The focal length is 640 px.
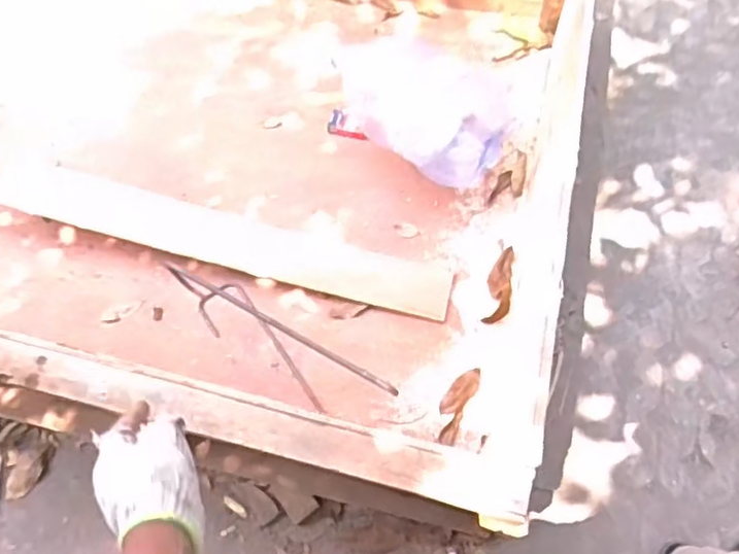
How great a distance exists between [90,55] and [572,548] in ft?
5.246

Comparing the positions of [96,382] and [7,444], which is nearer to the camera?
[96,382]

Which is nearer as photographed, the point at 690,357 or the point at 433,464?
the point at 433,464

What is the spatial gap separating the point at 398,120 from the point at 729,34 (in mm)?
959

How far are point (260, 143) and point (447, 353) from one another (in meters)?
0.668

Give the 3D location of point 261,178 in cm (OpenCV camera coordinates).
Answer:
(-25.2, -22.9, 149.8)

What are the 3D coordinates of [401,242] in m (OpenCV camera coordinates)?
(0.071, -0.077, 1.433)

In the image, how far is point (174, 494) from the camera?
474mm

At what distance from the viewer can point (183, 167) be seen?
4.930ft

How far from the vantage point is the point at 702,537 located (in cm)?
122.8

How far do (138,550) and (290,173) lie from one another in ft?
3.759

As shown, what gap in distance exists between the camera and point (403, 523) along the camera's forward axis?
1.243 metres

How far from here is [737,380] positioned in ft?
4.388

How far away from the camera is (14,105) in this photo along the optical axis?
5.152 ft

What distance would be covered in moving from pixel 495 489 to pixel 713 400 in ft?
2.359

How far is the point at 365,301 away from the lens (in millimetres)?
1378

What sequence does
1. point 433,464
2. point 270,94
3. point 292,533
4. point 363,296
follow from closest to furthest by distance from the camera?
point 433,464, point 292,533, point 363,296, point 270,94

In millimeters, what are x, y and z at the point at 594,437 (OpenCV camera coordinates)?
(449, 321, 1289)

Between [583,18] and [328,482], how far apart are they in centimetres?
99.9

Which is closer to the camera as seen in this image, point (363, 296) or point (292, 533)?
point (292, 533)

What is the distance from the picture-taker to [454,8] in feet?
5.464

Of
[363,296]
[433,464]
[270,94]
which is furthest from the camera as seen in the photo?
[270,94]

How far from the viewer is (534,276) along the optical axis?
1.355 metres
